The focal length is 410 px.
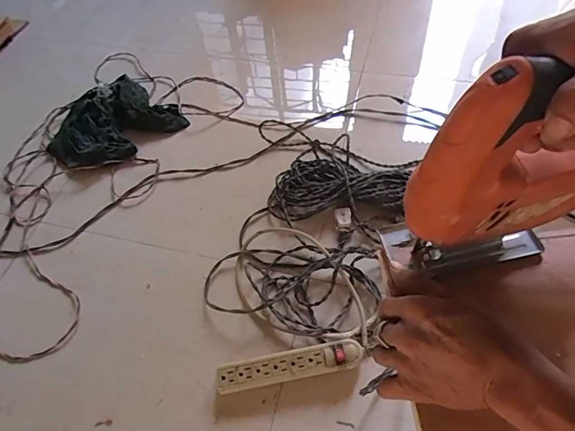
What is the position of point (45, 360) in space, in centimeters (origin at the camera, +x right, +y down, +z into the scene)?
(-42.2, 25.3, 71.6)

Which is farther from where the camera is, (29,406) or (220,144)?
(220,144)

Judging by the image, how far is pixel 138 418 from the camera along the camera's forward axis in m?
0.654

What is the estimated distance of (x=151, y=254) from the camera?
818 mm

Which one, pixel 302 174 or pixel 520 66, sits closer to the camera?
pixel 520 66

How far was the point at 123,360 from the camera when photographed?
0.700 m

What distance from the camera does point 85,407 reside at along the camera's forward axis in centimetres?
66.9

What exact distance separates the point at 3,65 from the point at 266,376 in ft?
4.169

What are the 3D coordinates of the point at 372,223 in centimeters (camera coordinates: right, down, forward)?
(16.5, 1.6, 79.5)

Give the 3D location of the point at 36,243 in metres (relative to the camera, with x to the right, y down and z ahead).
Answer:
(-0.525, 0.059, 0.857)

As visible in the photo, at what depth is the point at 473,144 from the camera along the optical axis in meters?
0.264

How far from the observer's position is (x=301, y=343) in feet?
2.269

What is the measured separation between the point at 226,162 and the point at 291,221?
0.225 m

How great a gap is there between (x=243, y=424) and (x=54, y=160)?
2.480ft

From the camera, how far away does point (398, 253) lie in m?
0.407

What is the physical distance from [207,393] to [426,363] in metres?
0.462

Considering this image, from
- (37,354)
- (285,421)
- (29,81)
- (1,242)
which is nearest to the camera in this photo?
(285,421)

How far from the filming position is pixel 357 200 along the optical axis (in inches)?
31.94

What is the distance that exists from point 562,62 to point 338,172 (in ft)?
1.985

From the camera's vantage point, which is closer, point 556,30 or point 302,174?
point 556,30

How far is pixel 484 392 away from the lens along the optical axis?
293mm

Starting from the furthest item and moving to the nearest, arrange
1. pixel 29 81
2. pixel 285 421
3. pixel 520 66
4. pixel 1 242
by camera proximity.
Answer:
pixel 29 81
pixel 1 242
pixel 285 421
pixel 520 66

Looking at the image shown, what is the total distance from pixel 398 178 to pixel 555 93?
1.956 ft
